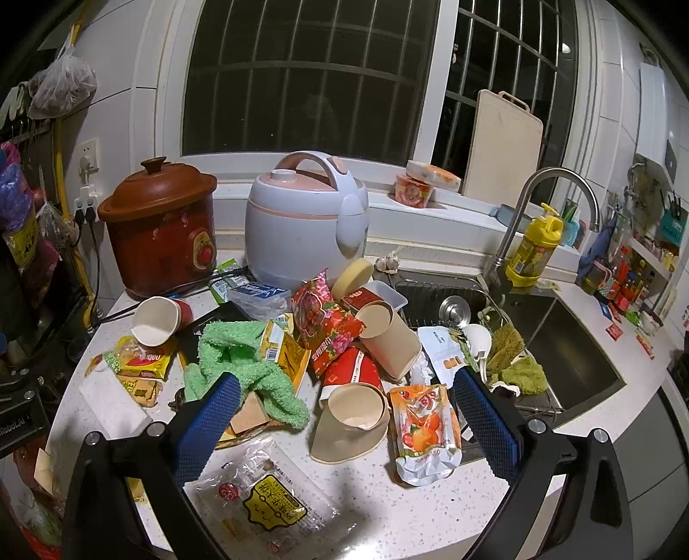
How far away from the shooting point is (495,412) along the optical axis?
0.239ft

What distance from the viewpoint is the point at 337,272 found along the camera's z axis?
38.6 cm

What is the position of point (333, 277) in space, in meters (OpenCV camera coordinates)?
(-0.020, -0.031, 0.388)

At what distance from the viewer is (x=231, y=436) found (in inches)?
8.71

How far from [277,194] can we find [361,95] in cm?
55.3

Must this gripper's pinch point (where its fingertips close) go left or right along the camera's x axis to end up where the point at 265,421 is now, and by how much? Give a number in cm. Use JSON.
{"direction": "left", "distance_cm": 7.6}

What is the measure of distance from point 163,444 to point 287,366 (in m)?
0.216

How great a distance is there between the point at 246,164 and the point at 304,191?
0.343 m

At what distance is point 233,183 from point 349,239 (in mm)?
400

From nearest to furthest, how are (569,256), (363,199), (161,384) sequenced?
(161,384) < (363,199) < (569,256)

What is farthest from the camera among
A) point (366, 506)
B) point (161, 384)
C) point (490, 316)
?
point (490, 316)

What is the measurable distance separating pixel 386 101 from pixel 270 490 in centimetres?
89.6

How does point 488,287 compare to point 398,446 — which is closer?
point 398,446

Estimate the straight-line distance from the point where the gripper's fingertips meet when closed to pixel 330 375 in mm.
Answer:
154

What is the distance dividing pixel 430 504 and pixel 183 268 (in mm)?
467

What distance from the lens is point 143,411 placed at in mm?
208

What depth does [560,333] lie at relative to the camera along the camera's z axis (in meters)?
0.596

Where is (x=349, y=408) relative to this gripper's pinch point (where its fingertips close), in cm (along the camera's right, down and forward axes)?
(0.1, 5.7, 8.2)

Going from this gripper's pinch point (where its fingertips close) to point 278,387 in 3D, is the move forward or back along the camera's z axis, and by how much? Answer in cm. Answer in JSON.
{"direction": "forward", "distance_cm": 9.2}

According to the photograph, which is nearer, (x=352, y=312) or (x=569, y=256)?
(x=352, y=312)

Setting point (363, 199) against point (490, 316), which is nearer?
point (363, 199)

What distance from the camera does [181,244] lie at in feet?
1.135

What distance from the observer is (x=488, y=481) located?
8.69 inches

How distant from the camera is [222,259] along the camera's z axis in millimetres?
511

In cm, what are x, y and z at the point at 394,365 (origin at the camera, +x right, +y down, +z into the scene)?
(5.8, 8.1, 31.2)

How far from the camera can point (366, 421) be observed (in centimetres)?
20.2

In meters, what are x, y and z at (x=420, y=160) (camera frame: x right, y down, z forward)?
(0.186, -0.346, 0.582)
